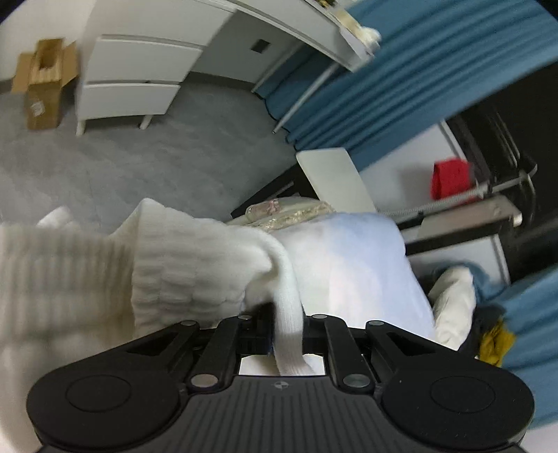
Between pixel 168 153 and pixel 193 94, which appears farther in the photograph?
pixel 193 94

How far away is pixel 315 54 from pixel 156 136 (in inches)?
47.63

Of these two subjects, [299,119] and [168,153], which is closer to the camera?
[168,153]

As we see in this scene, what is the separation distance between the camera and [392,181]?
1.52 m

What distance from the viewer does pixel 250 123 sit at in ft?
5.92

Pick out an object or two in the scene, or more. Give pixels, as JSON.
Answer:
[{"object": "white knit sweater", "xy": [181, 265]}]

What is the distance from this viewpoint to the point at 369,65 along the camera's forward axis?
53.69 inches

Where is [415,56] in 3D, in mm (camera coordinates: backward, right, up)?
(-1210, 843, 1228)

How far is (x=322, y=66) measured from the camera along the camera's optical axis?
1454mm

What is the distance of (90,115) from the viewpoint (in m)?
0.68

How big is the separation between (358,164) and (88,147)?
148.9cm

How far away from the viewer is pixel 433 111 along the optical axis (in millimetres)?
1225

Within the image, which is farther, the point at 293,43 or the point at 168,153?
the point at 293,43

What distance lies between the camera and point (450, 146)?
128.3 cm

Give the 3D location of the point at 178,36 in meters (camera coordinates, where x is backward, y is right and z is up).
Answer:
(-0.565, -0.341, 0.657)

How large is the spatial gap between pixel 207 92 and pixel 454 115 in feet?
5.51

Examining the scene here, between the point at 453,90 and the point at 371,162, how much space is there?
0.75m

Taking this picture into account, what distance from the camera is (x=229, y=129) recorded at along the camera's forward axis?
160.1 centimetres
